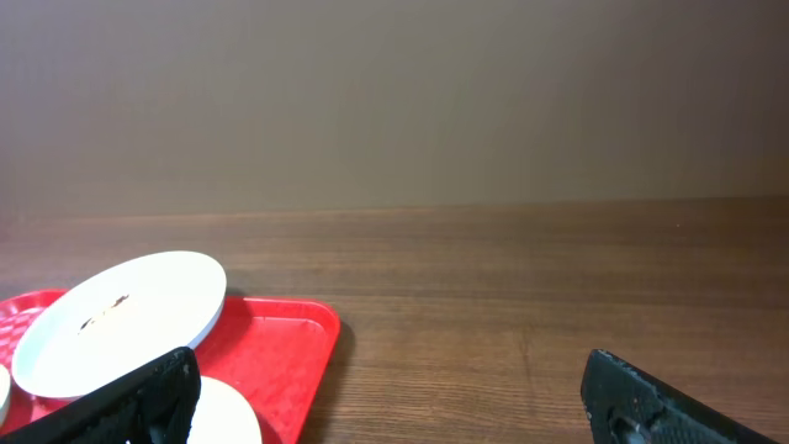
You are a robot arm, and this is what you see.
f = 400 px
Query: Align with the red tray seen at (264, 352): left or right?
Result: left
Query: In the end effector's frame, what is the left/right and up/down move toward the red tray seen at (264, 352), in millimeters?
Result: 114 mm left; 183 mm down
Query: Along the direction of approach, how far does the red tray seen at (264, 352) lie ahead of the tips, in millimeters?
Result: 202 mm
